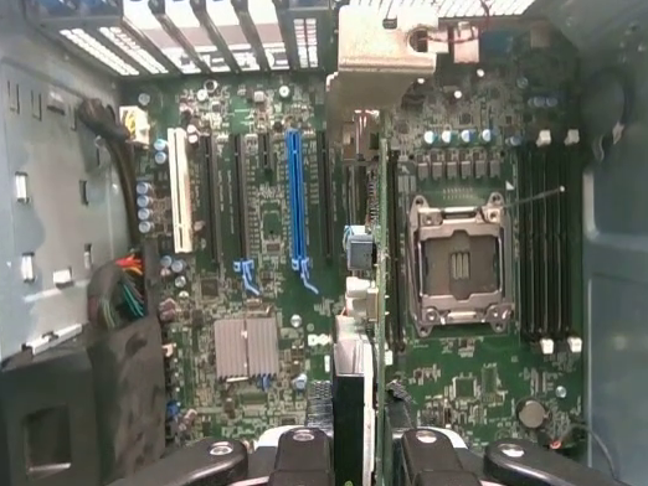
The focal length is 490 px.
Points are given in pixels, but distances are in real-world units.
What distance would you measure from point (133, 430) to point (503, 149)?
0.306m

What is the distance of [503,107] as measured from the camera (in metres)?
0.348

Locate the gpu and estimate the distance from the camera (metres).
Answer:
(356, 388), 0.125 metres

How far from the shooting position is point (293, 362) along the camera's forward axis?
358mm

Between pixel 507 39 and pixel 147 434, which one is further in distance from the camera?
pixel 507 39

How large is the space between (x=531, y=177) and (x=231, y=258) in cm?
22.5

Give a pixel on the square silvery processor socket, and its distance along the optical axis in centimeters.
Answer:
(458,253), 35.2 centimeters

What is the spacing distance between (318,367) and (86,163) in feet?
0.683

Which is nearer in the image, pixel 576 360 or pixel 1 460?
pixel 1 460

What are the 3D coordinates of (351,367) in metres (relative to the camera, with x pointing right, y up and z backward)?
(0.007, -0.033, -0.130)

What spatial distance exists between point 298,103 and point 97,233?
161 millimetres

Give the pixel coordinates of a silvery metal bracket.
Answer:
[374,48]

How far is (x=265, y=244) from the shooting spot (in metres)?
0.355

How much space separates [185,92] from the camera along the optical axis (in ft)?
1.147

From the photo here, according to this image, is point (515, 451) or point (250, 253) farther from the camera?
point (250, 253)

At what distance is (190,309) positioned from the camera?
0.357 meters

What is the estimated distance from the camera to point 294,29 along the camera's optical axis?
268mm

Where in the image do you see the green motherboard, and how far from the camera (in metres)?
(261, 265), 0.356 metres

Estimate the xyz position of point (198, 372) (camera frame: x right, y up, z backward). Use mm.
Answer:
(-92, -95, -360)

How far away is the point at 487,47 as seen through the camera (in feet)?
1.111

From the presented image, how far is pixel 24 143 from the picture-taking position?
239 mm
